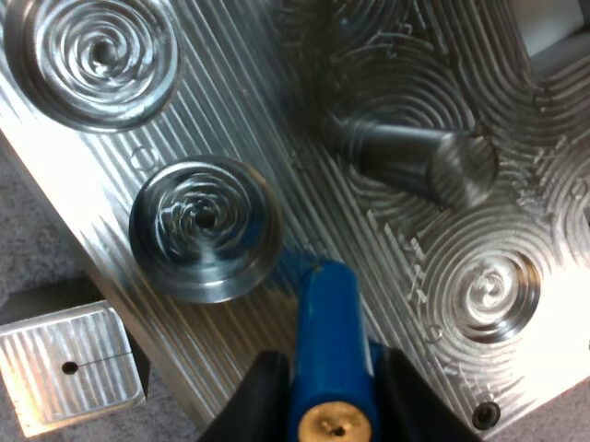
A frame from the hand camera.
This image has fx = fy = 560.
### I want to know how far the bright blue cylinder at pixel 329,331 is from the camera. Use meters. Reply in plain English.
The camera is separated from the bright blue cylinder at pixel 329,331 by 0.113m.

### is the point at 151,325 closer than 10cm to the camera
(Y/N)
N

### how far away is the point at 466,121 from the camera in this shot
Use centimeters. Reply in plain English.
The point at 466,121 has a depth from the camera of 16.0cm.

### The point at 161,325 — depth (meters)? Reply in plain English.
The distance from the camera to the point at 161,325 is 0.154m.

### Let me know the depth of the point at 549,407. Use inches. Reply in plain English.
The point at 549,407 is at a depth of 10.5in.

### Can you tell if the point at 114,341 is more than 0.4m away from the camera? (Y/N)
N

